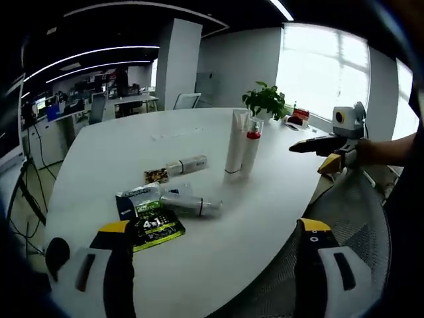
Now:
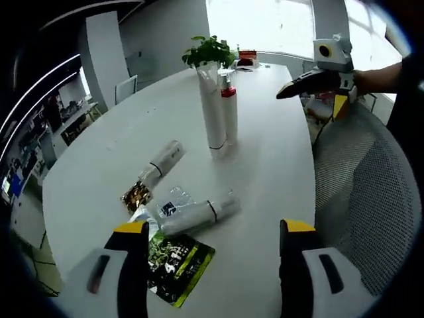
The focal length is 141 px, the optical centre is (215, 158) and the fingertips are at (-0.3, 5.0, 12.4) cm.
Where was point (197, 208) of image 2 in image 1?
[191, 198]
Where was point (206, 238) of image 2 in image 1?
[186, 221]
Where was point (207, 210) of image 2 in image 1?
[197, 201]
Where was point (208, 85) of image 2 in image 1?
[237, 124]
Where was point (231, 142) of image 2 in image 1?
[243, 174]
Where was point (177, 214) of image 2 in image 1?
[176, 195]
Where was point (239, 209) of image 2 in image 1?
[220, 216]
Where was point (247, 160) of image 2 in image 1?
[248, 192]
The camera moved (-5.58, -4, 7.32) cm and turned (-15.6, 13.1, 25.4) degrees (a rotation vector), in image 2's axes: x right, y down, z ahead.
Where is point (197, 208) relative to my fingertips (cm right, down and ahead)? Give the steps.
Match in image 1: (191, 198)
Lens distortion: small
Without the rotation = (191, 198) rotated by (15.6, -13.1, -25.4) degrees = (171, 174)
Parallax in y = 174 − 208 = -34 px
Pixels from centre = 174 − 158 = 16 px
Depth = (focal length × move down − pixels from centre × move ahead) ÷ parallax = (141 × (-4) − 16 × 7.32) ÷ (-34) = (-564 − 117.12) ÷ (-34) = -681.12 ÷ (-34) = 20.0 cm
Right of the camera ≈ -2.8 cm
Down from the camera ≈ 7.5 cm
From the fingertips = (right, down, depth) − fingertips = (-2.8, 7.5, 20.0) − (-0.3, 5.0, 12.4) = (-2.5, 2.5, 7.6) cm
Between the fingers? no
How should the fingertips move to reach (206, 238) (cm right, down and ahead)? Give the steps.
Match in image 1: (186, 221)
Lens distortion: noticeable, but triangulation still works here
Without the rotation = (186, 221) rotated by (15.6, -13.1, -25.4) degrees = (177, 195)
Parallax in y = 195 − 238 = -43 px
Pixels from centre = 195 − 158 = 37 px
Depth = (focal length × move down − pixels from centre × move ahead) ÷ parallax = (141 × (-4) − 37 × 7.32) ÷ (-43) = (-564 − 270.84) ÷ (-43) = -834.84 ÷ (-43) = 19.4 cm
Right of the camera ≈ -1.4 cm
Down from the camera ≈ 12.4 cm
From the fingertips = (right, down, depth) − fingertips = (-1.4, 12.4, 19.4) − (-0.3, 5.0, 12.4) = (-1.1, 7.4, 7.0) cm
Between the fingers? no
